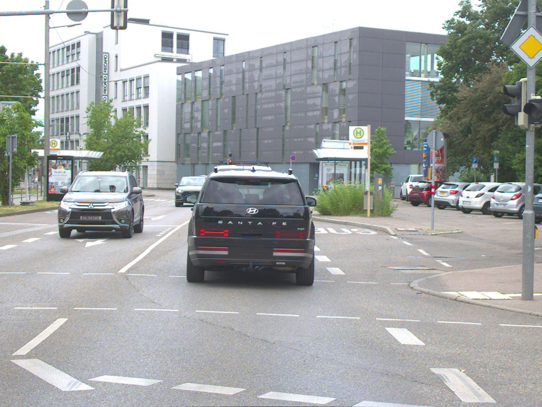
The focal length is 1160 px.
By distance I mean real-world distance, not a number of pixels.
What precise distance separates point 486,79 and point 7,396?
56.9m

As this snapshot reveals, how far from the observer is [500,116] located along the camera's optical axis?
61194 millimetres

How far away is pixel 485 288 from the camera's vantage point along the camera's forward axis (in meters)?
17.5

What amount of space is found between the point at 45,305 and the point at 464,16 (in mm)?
53719

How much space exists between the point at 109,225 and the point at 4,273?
9.96 metres

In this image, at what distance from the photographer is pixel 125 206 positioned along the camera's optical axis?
28602 mm

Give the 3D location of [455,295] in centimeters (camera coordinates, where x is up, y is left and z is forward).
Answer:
(-131, -263, 1656)

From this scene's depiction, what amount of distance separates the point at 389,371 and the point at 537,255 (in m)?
16.6

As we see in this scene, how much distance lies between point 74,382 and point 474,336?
530 centimetres

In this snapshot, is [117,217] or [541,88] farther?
[541,88]

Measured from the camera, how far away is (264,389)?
8763 millimetres

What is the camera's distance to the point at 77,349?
419 inches

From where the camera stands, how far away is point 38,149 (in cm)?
4822

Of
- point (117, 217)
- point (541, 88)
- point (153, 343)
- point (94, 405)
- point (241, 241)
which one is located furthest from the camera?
point (541, 88)

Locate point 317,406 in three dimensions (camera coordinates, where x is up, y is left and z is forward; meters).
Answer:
(-1.42, -0.33, 8.16)

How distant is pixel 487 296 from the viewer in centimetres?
1643

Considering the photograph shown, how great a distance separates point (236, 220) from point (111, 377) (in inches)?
272

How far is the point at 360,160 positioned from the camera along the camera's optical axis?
161 ft

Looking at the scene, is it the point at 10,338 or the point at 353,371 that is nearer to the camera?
the point at 353,371

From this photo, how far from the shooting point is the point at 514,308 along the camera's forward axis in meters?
15.2

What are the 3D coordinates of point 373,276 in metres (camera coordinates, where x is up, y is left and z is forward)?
(-1.23, -1.74, 19.73)

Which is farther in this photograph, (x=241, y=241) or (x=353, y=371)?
(x=241, y=241)

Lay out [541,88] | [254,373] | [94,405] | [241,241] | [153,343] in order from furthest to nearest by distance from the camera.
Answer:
[541,88]
[241,241]
[153,343]
[254,373]
[94,405]
